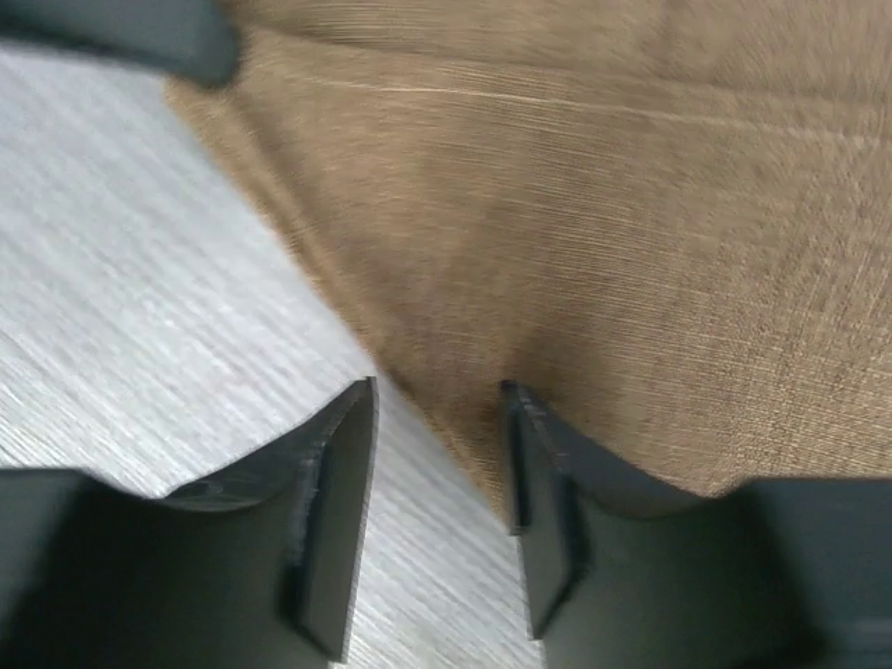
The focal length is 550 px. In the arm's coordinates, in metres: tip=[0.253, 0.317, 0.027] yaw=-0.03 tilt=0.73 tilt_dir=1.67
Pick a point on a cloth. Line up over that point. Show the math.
Cloth: pixel (615, 205)
Where the gripper would land: (443, 389)
Offset right in the picture ≈ 0.045 m
Offset up in the picture ≈ 0.052 m
Picture right, in the arm's axes = (cos(yaw), sin(yaw)) = (cos(-0.03), sin(-0.03)) = (1.000, -0.030)
Picture up, in the arm's axes = (-sin(yaw), cos(yaw)) = (0.030, 1.000)
Move = offset right × picture right + offset up × picture up = 0.045 × (1.000, -0.030) + 0.052 × (0.030, 1.000) = (0.047, 0.051) m
Target = tip + move = (0.253, 0.317) + (0.047, 0.051) = (0.300, 0.368) m
Distance to move = √(0.047² + 0.051²) = 0.069 m
Lined up before the move (within 0.02 m)? 0.069 ≥ 0.02, so no
